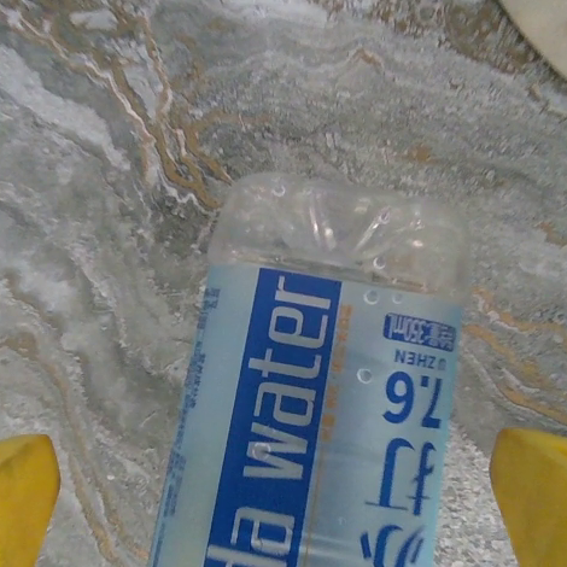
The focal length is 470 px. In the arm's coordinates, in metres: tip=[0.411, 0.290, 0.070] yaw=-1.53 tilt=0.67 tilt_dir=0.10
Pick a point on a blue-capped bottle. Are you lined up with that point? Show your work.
Blue-capped bottle: pixel (310, 445)
Spot straight below the gripper: (275, 456)
Offset right in the picture ≈ 0.006 m
Offset up in the picture ≈ 0.004 m
Picture right, in the arm's axes = (cos(yaw), sin(yaw)) = (cos(-1.53), sin(-1.53)) = (0.041, -0.999)
Picture up, in the arm's axes = (-sin(yaw), cos(yaw)) = (0.999, 0.041)
Move = offset right · picture right + offset up · picture up = 0.006 · (0.041, -0.999) + 0.004 · (0.999, 0.041) = (0.004, -0.006) m
Goal = tip + move = (0.411, 0.290) + (0.004, -0.006) = (0.415, 0.284) m
Distance to move = √(0.004² + (-0.006)²) = 0.007 m
Lined up (within 0.02 m)? 0.007 < 0.02, so yes
